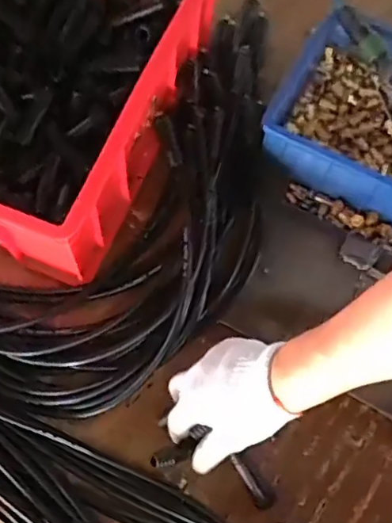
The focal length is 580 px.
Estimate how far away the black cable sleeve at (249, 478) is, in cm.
59.2
